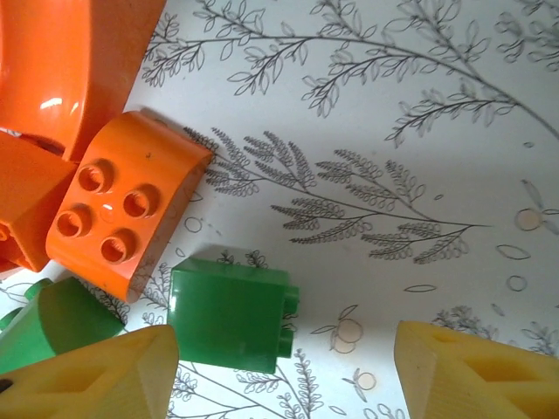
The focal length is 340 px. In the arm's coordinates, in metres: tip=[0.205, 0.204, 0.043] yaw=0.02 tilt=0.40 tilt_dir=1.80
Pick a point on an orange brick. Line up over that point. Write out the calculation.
Orange brick: at (138, 175)
Spot straight below the gripper: (290, 316)
Error right in the image: about -0.045 m
Error up in the image: about 0.046 m
Image right, in the arm's axes = (cos(yaw), sin(yaw)) = (cos(0.02), sin(0.02)) = (1.000, 0.020)
Image up, in the arm's axes = (-sin(yaw), cos(yaw)) = (-0.020, 1.000)
Move = error right * image right + error up * image up = -0.045 * (1.000, 0.020) + 0.046 * (-0.020, 1.000) = (-0.046, 0.045) m
Goal = tip + move = (0.205, 0.204) + (-0.046, 0.045) = (0.159, 0.249) m
Distance to move = sqrt((-0.046)^2 + 0.045^2) = 0.064 m
Lined up to begin with (within 0.02 m)? 0.064 >= 0.02, so no
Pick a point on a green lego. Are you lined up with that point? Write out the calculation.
Green lego: at (228, 309)
Spot straight below the gripper: (290, 316)
Error right in the image: about -0.020 m
Error up in the image: about 0.002 m
Image right, in the arm's axes = (cos(yaw), sin(yaw)) = (cos(0.02), sin(0.02)) = (1.000, 0.020)
Image up, in the arm's axes = (-sin(yaw), cos(yaw)) = (-0.020, 1.000)
Move = error right * image right + error up * image up = -0.020 * (1.000, 0.020) + 0.002 * (-0.020, 1.000) = (-0.020, 0.002) m
Goal = tip + move = (0.205, 0.204) + (-0.020, 0.002) = (0.185, 0.206) m
Distance to move = sqrt((-0.020)^2 + 0.002^2) = 0.02010 m
Lined up (within 0.02 m)? 0.02010 >= 0.02, so no
